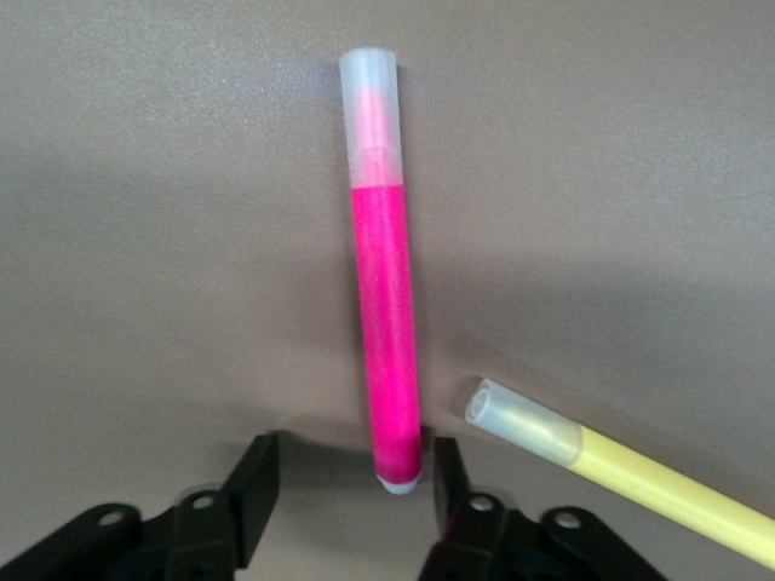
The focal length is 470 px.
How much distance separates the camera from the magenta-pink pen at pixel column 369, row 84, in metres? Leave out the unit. 0.125
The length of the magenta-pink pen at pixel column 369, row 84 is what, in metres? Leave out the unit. 0.131
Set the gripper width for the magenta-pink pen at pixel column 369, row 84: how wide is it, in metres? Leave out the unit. 0.015
